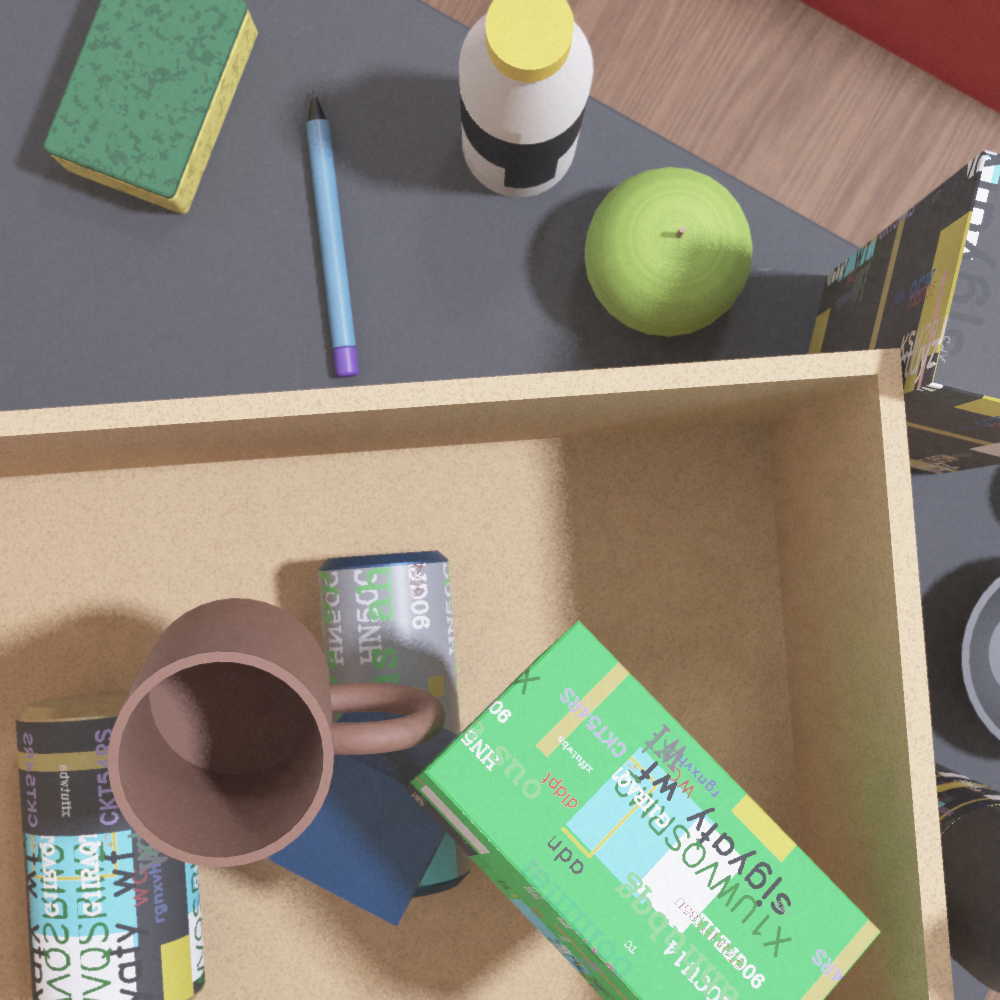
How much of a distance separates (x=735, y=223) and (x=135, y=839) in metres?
0.332

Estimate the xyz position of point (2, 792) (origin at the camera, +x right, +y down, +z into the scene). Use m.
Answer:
(-0.210, 0.124, 0.592)

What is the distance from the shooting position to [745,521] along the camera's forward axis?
1.972 ft

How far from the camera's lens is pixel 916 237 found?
18.57 inches

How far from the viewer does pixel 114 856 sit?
0.528m

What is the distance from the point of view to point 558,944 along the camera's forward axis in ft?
1.509

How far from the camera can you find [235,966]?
0.591 metres

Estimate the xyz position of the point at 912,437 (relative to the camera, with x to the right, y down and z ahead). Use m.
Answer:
(0.154, -0.023, 0.523)

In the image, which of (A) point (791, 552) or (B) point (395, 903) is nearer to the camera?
(B) point (395, 903)

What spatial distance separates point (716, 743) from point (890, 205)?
758 mm

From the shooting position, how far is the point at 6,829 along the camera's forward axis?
1.942 ft

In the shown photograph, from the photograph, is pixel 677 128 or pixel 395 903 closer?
pixel 395 903

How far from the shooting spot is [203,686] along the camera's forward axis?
1.602 ft

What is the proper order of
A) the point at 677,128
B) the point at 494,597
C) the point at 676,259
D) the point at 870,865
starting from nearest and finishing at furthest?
the point at 870,865 < the point at 676,259 < the point at 494,597 < the point at 677,128

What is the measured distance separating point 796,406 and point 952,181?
4.46 inches

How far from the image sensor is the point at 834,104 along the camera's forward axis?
1.220 meters

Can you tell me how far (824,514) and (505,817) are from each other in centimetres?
17.8
